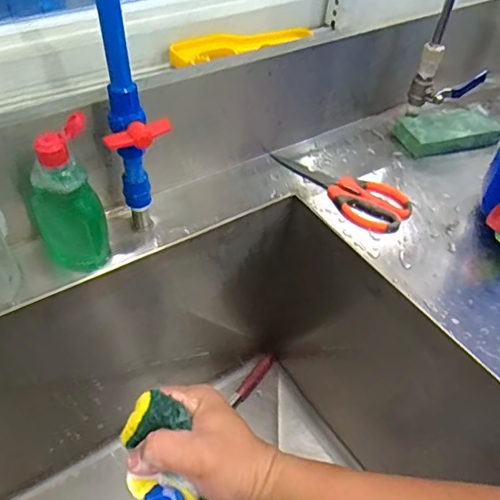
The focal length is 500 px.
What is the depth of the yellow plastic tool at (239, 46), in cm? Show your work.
Edges: (169, 59), (309, 28)
Physical size across the line of sight ≈ 18.5 cm
Size in the image = √((309 − 169)² + (59 − 28)²) = 143 px
Depth = focal length × physical size ÷ size in the image = 500 × 18.5 ÷ 143 = 64.7 cm
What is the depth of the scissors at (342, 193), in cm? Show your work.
Edges: (273, 159), (405, 195)
Physical size across the line of sight ≈ 18.5 cm
Size in the image = √((405 − 273)² + (195 − 159)²) = 137 px
Depth = focal length × physical size ÷ size in the image = 500 × 18.5 ÷ 137 = 67.5 cm
